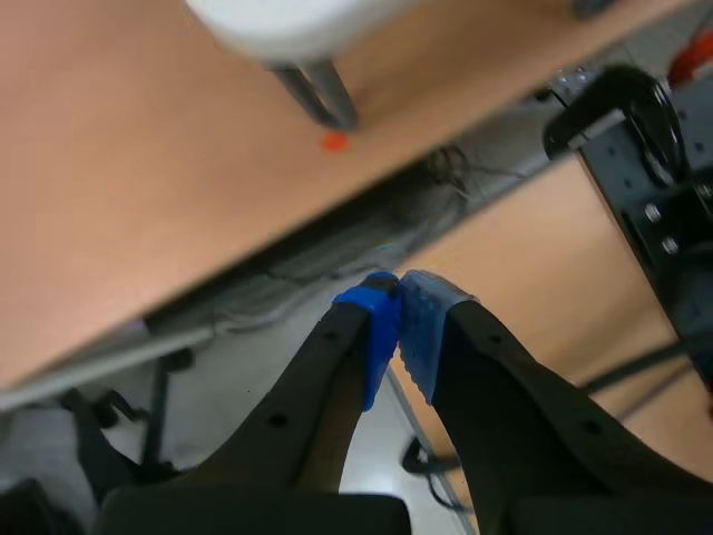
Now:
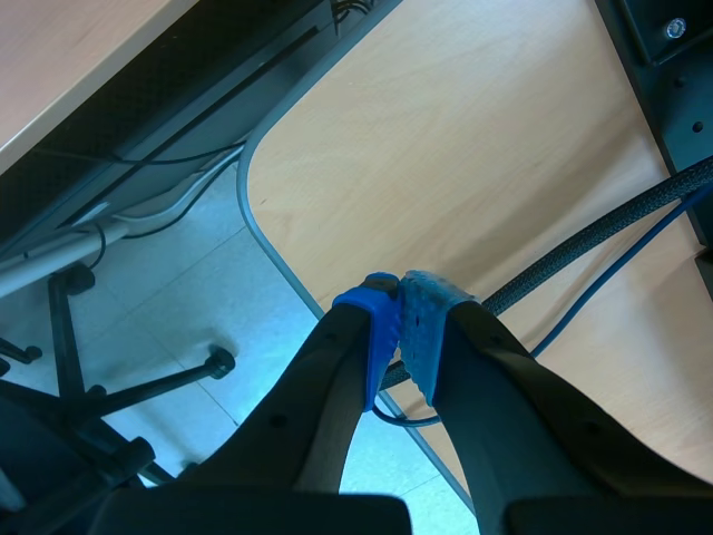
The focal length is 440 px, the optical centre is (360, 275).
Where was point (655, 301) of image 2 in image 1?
[675, 442]
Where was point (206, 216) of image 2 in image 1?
[299, 324]
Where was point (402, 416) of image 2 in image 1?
[457, 504]
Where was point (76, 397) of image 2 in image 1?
[149, 467]
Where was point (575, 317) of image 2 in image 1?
hidden
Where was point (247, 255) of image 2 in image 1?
hidden
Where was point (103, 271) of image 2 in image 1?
[204, 356]
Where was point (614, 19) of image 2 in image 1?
[629, 234]
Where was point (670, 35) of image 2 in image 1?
[667, 249]
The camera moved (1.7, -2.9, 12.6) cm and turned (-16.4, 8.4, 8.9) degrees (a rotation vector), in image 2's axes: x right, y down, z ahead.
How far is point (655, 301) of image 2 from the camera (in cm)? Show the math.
Same point in image 1: (675, 442)
Lens distortion: small
Corrected for the turn = (675, 442) rotated by (16.4, -8.4, -8.9) degrees = (584, 262)
Disparity in x = 584 - 655 = -71 px
Pixels from centre = 584 - 360 = 224 px
Depth = (focal length · move right - pixels from centre · move ahead) / disparity = (440 · 1.7 - 224 · 12.6) / (-71) = (748 - 2822.4) / (-71) = -2074.4 / (-71) = 29.2 cm
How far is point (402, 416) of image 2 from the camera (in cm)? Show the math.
Same point in image 1: (457, 504)
Lens distortion: small
Corrected for the turn = (457, 504) rotated by (16.4, -8.4, -8.9) degrees = (406, 348)
Disparity in y = 348 - 416 = -68 px
Pixels from centre = 348 - 275 = 73 px
Depth = (focal length · move down - pixels from centre · move ahead) / disparity = (440 · (-2.9) - 73 · 12.6) / (-68) = (-1276 - 919.8) / (-68) = -2195.8 / (-68) = 32.3 cm
